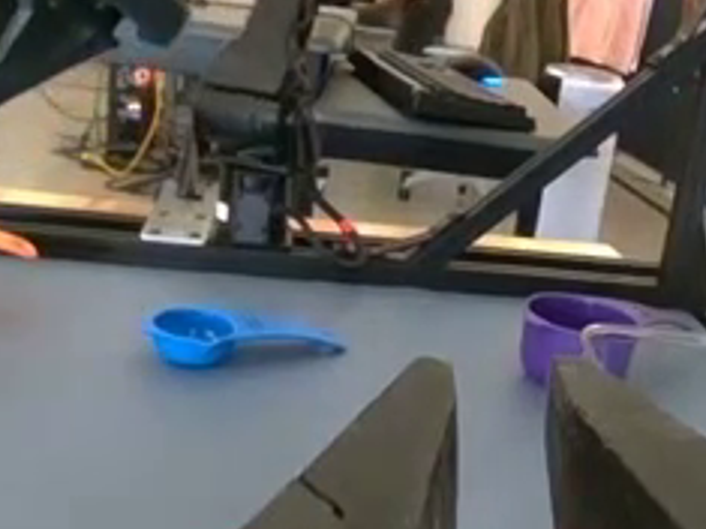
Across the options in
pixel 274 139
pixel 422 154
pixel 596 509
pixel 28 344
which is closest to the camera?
pixel 596 509

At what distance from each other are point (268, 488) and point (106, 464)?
0.260ft

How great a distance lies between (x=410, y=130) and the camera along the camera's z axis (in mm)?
1138

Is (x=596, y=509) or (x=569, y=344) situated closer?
(x=596, y=509)

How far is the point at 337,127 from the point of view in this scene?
113.1 cm

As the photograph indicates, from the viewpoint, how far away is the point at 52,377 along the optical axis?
0.563 m

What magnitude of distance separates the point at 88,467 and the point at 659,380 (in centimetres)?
36.7

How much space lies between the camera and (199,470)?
1.588 ft

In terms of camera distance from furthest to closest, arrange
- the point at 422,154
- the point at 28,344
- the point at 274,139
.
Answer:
the point at 422,154, the point at 274,139, the point at 28,344

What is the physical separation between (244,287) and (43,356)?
0.599 feet

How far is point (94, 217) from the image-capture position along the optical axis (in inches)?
31.26

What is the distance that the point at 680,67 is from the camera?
742 millimetres

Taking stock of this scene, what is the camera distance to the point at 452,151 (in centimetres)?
113.0

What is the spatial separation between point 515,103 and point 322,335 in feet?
2.024

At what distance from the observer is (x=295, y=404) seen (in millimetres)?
561

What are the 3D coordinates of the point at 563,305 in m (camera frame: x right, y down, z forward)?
(0.157, 0.030, 0.718)

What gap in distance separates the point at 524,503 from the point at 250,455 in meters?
0.139

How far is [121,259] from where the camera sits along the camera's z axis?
0.757 m

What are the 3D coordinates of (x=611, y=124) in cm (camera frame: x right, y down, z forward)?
(20.3, -10.9, 74.7)

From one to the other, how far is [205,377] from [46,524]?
16.4cm

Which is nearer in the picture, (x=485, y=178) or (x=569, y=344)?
(x=569, y=344)

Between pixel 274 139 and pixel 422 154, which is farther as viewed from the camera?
pixel 422 154

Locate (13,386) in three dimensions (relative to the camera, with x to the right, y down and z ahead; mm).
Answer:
(-185, 66, 550)
